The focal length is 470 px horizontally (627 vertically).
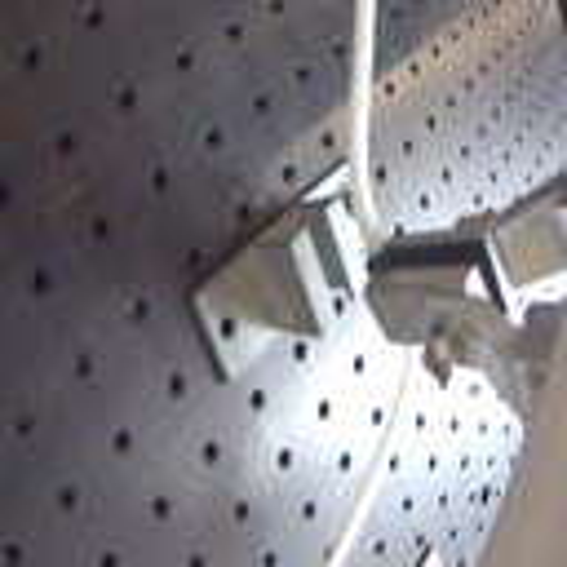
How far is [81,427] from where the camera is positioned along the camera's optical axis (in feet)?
0.452

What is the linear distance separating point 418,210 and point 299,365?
3.67 inches

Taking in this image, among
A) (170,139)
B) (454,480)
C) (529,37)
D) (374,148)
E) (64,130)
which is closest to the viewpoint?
(64,130)

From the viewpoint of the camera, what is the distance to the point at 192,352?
16.1 centimetres

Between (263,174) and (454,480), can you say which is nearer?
(263,174)

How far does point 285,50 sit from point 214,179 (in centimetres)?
5.3

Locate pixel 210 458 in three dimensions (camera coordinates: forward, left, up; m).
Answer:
(0.168, 0.029, -0.048)

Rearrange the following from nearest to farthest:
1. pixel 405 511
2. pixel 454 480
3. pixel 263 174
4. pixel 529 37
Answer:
pixel 263 174, pixel 405 511, pixel 454 480, pixel 529 37

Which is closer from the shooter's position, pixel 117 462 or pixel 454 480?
pixel 117 462

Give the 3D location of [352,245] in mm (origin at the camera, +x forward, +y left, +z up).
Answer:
(167, -23, 11)

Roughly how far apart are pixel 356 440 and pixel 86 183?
14.2 cm

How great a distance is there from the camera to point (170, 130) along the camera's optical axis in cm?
15.4

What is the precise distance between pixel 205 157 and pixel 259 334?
0.053 metres

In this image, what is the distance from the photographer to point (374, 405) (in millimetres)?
214

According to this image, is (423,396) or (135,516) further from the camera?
(423,396)

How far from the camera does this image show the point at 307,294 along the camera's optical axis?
0.156 m

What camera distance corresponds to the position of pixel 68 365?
0.135 metres

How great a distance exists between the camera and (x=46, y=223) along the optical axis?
130 millimetres

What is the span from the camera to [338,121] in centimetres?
19.9

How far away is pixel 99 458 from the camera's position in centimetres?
14.1

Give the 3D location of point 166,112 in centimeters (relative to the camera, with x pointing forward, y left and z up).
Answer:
(15.3, 4.2, 4.5)

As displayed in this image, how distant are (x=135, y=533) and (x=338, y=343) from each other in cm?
10.3

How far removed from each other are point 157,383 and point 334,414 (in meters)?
0.082
